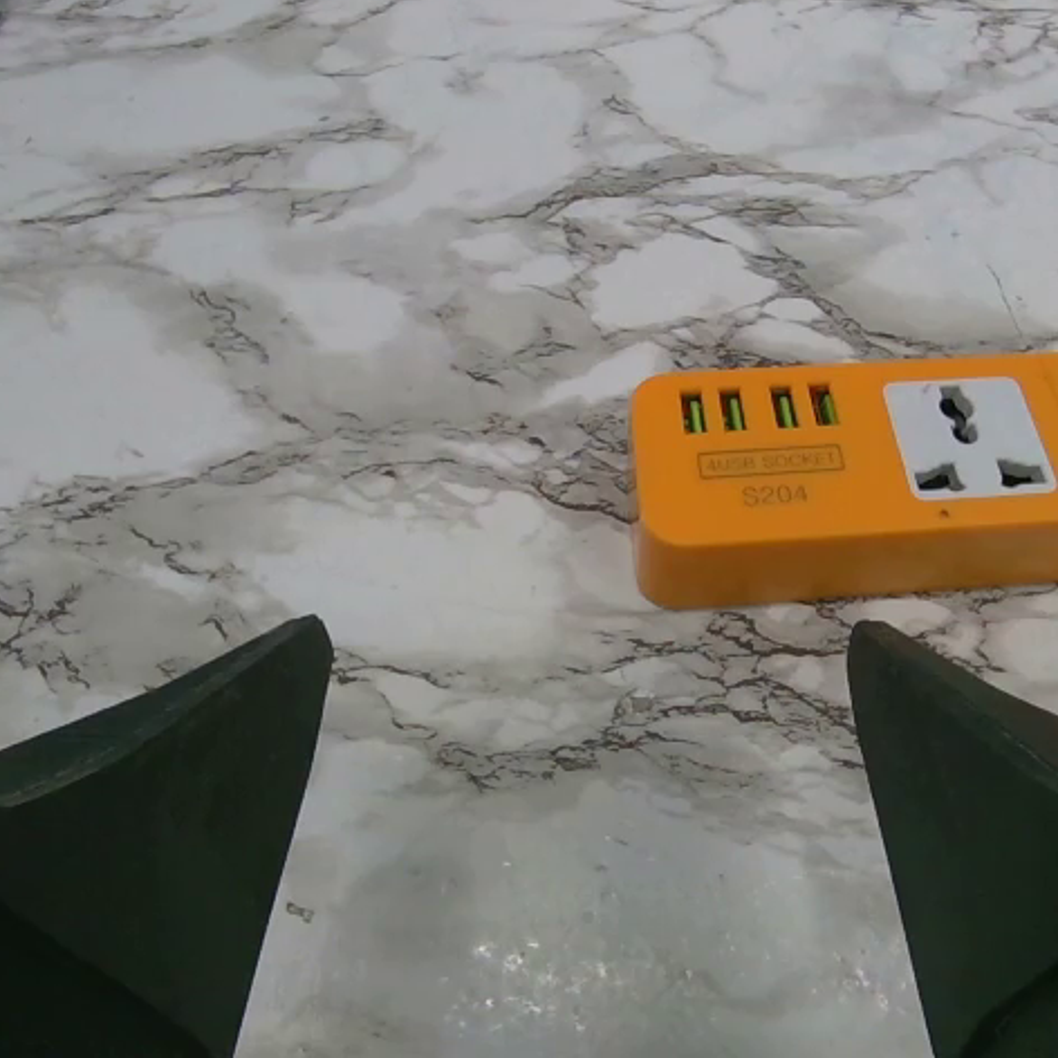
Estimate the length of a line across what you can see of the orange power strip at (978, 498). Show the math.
Actual span: about 5.6 cm
Edge pixels: (971, 359), (983, 585)
Span in the image = sqrt((983 - 971)^2 + (585 - 359)^2) = 226 px
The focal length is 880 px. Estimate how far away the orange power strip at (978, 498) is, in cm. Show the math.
Depth = focal length * actual span / span in the image = 880 * 5.6 / 226 = 21.8 cm
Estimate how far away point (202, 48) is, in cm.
34.8
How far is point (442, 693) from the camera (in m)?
0.206
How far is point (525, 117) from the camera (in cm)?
32.2
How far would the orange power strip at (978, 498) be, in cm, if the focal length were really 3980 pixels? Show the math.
Depth = focal length * actual span / span in the image = 3980 * 5.6 / 226 = 98.6 cm
